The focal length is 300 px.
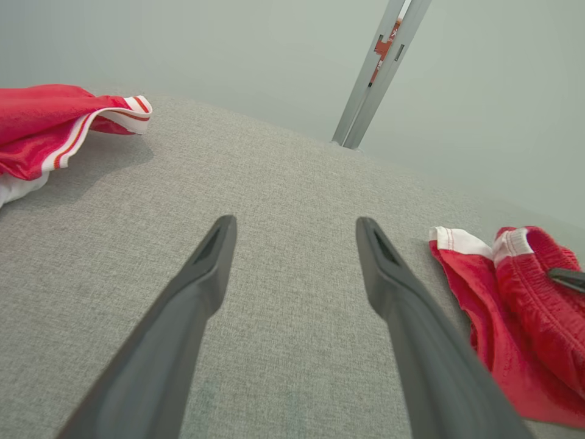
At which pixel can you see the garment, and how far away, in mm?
(506, 328), 212 mm

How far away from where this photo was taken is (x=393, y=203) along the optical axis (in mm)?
348

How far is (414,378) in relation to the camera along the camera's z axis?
63 millimetres

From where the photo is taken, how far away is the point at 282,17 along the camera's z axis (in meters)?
0.611

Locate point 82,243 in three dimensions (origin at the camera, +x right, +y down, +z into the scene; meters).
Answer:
(-0.142, 0.016, 0.196)

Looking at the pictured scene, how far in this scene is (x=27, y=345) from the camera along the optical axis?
0.488 feet

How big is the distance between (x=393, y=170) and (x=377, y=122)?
35.7 centimetres

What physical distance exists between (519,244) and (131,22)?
79.8cm

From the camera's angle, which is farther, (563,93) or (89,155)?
(563,93)

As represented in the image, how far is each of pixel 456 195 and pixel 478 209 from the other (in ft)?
0.114

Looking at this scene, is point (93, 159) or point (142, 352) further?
point (93, 159)

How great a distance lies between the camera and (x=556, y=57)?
0.637 meters

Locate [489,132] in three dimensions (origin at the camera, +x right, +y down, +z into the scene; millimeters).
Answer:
(504, -223, 753)

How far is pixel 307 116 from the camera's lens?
0.745 metres

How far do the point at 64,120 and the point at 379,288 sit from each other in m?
0.242

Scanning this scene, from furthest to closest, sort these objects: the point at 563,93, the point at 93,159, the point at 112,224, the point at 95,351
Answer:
the point at 563,93, the point at 93,159, the point at 112,224, the point at 95,351

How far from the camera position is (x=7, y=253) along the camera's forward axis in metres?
0.176

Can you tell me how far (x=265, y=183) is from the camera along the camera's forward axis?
0.301 metres
